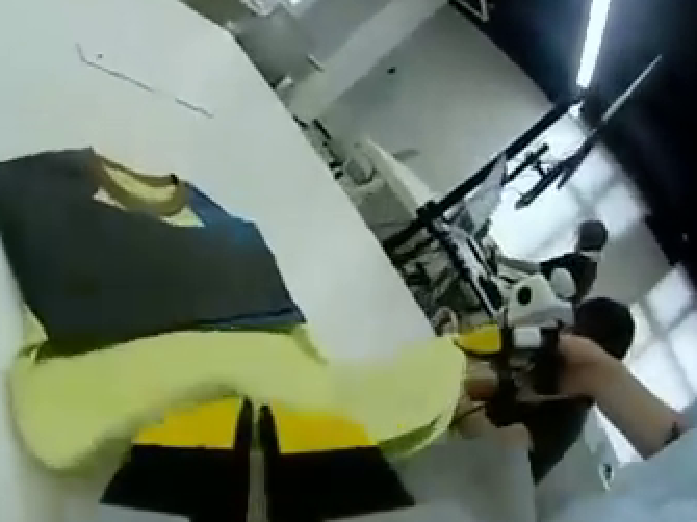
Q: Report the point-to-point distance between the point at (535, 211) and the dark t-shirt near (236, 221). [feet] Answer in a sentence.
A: The straight-line distance between the point at (535, 211) and the dark t-shirt near (236, 221) is 15.2ft.
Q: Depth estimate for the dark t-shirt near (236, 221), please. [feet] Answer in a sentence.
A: The distance between the lens and the dark t-shirt near (236, 221) is 1.7ft.
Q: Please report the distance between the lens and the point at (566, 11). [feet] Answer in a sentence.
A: Looking through the camera, the point at (566, 11) is about 10.4ft away.
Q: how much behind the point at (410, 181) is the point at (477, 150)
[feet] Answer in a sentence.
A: With the point at (410, 181) set to zero depth, the point at (477, 150) sits at 6.1ft.
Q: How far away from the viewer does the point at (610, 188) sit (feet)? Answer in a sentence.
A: From the lens, the point at (610, 188) is about 14.1ft away.
